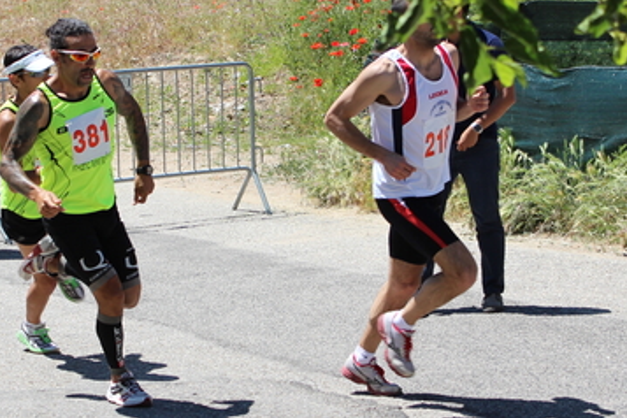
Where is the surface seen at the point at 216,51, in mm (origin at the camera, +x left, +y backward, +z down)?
(1310, -18652, -2133)

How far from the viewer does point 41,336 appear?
300 inches

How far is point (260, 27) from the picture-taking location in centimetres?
1877

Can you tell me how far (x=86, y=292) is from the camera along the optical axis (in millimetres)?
9336

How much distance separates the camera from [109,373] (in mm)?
7269

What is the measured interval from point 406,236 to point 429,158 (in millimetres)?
387

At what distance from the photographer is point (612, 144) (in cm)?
1110

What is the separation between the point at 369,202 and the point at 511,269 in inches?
102

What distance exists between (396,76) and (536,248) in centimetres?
423

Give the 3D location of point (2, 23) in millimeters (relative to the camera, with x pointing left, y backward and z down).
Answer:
(5102, -22350, -3040)

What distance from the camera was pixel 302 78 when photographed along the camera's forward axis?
16084mm

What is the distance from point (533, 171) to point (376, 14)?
5.49 metres

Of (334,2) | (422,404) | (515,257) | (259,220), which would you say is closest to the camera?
(422,404)

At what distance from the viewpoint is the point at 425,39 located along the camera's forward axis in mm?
6530

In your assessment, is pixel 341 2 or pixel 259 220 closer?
pixel 259 220

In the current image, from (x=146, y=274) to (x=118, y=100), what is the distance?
292cm

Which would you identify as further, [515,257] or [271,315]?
[515,257]

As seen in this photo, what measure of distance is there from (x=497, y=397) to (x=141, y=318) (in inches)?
106

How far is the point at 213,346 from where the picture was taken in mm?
7844

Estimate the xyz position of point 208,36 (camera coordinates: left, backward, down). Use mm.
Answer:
(1486, -19381, -2441)

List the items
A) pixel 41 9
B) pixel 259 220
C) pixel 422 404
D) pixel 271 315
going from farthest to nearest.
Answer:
1. pixel 41 9
2. pixel 259 220
3. pixel 271 315
4. pixel 422 404

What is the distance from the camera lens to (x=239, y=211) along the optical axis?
12.4 metres

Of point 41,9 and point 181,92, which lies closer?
point 181,92
